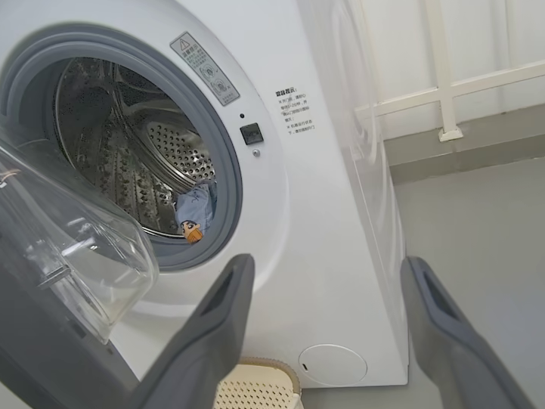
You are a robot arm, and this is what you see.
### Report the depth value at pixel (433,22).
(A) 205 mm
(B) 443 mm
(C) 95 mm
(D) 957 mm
D

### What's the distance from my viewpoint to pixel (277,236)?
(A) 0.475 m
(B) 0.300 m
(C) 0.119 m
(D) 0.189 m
A

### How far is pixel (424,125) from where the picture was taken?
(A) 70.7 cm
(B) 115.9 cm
B

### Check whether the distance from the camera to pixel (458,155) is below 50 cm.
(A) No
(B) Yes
A

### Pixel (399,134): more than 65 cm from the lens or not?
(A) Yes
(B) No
A

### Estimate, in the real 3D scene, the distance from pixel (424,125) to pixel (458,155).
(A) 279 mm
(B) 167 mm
B

